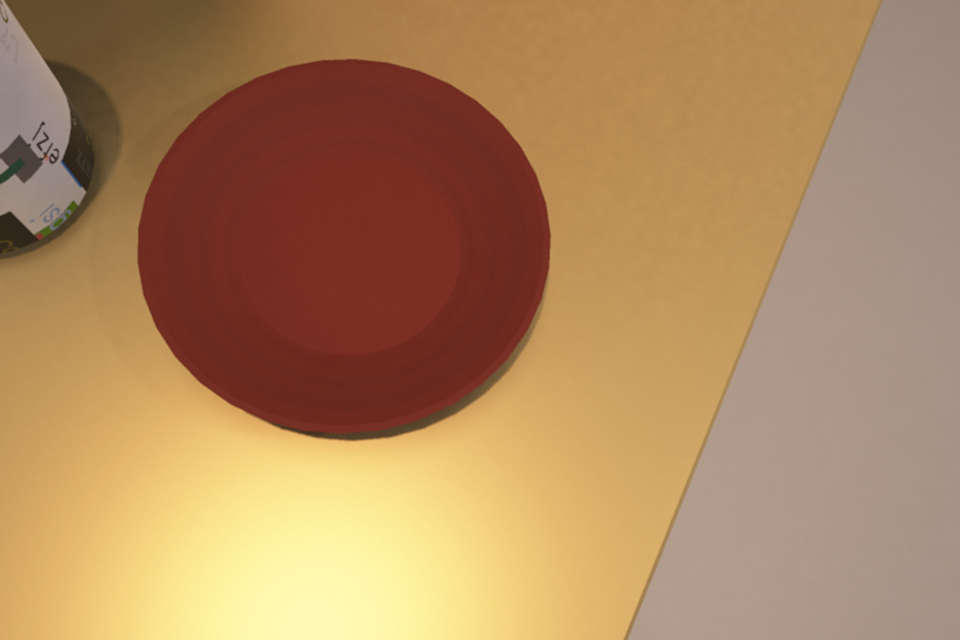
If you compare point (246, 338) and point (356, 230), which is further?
point (356, 230)

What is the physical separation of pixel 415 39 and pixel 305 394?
18.3 cm

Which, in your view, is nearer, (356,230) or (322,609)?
(322,609)

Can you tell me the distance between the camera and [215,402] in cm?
33.4

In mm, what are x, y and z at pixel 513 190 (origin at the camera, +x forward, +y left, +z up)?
(355, -14, 55)

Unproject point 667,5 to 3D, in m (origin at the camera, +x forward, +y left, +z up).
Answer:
(0.416, -0.093, 0.157)

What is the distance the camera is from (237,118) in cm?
35.5

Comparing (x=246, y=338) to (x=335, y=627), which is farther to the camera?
(x=246, y=338)

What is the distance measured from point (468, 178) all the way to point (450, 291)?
0.169 ft

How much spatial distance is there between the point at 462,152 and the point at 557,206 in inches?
1.93

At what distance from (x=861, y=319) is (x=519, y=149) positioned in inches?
47.46

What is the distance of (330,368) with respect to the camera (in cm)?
33.4

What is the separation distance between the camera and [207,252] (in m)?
0.34

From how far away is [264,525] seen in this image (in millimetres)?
320

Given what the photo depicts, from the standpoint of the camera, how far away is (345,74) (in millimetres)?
364

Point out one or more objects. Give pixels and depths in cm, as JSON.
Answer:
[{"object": "plate", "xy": [343, 246], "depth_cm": 35.6}]

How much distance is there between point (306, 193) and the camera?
14.26 inches

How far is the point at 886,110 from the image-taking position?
1.53 meters
